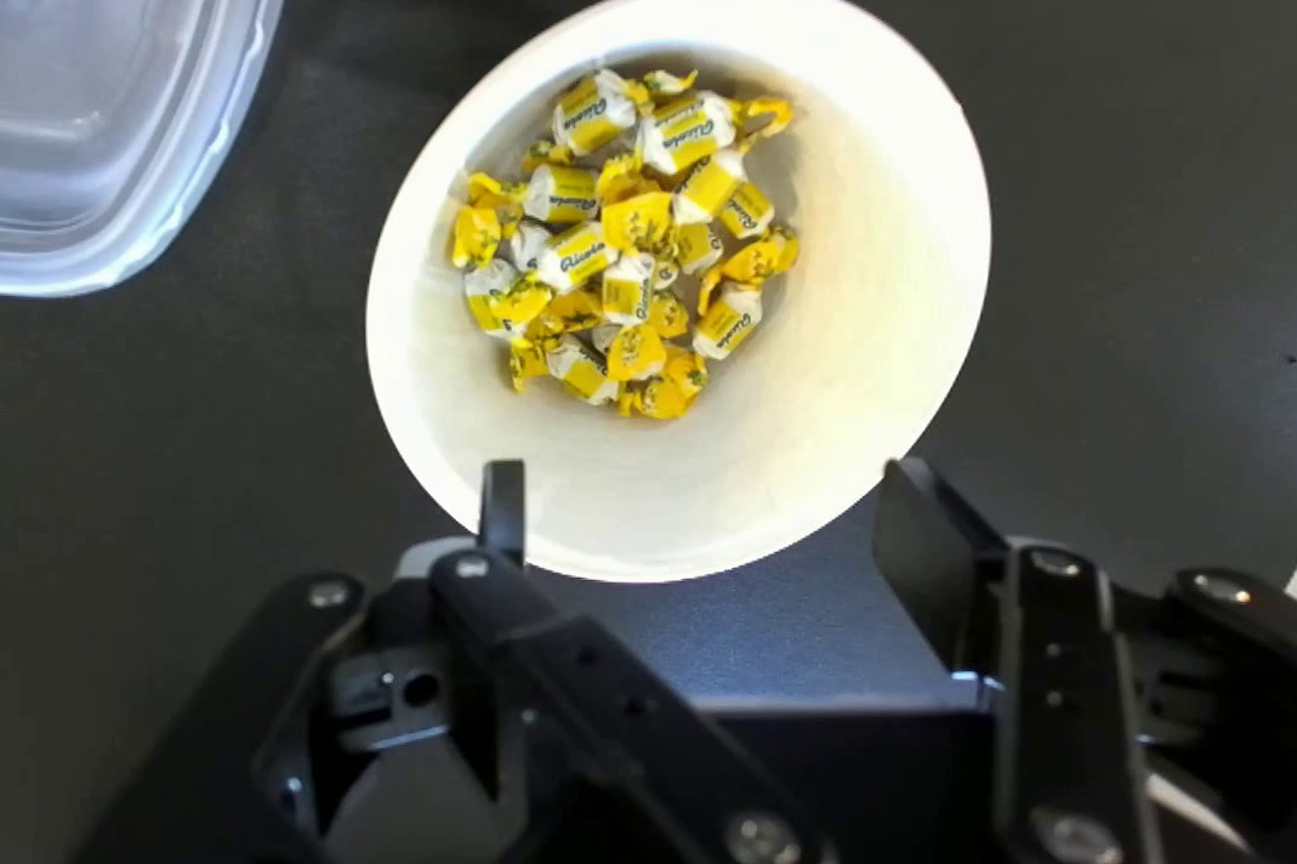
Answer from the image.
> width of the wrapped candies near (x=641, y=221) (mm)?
104 mm, roughly.
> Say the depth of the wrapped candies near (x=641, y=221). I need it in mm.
253 mm or so.
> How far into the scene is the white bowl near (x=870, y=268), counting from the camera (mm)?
Looks like 261 mm.
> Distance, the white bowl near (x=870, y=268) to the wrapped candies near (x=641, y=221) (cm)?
7.0 cm or so.
